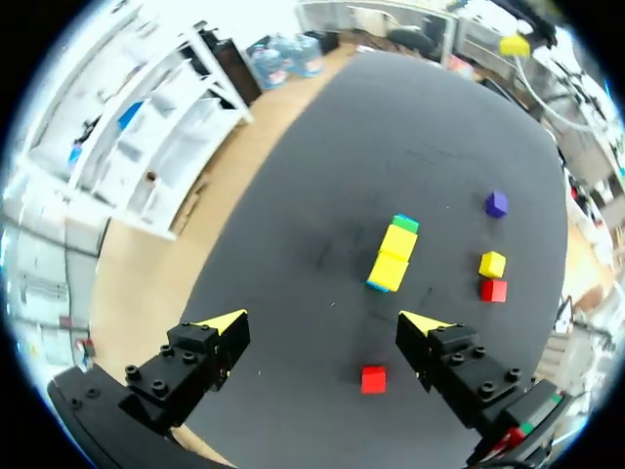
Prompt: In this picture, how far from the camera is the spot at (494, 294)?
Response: 0.207 metres

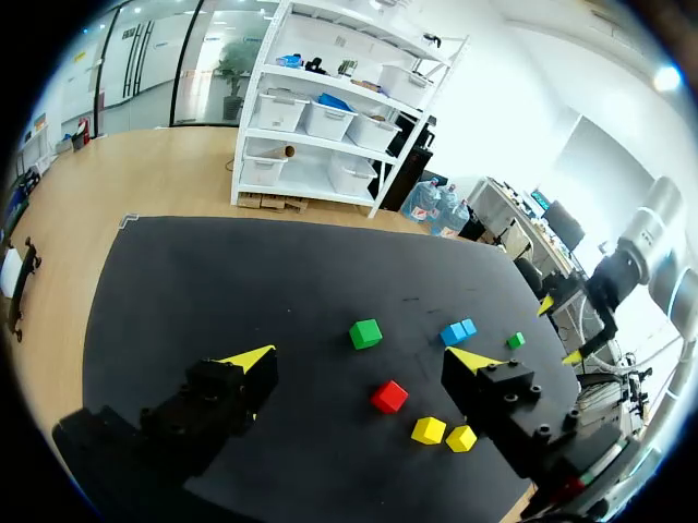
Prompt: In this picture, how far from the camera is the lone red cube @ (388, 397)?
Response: 0.243 metres

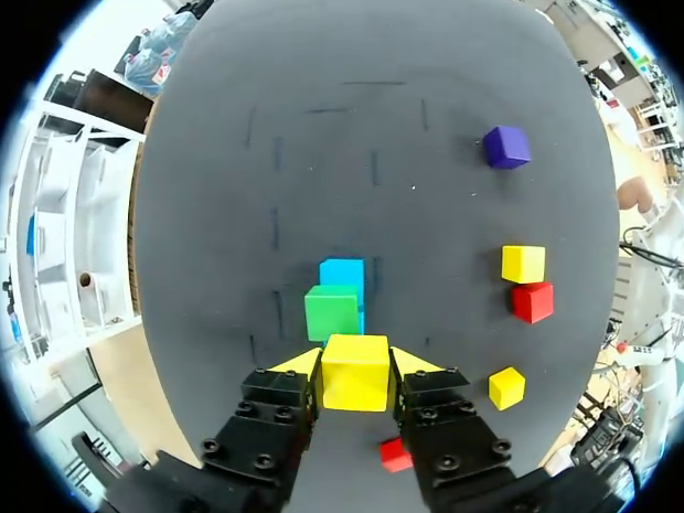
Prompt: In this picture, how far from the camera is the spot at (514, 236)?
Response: 0.172 metres

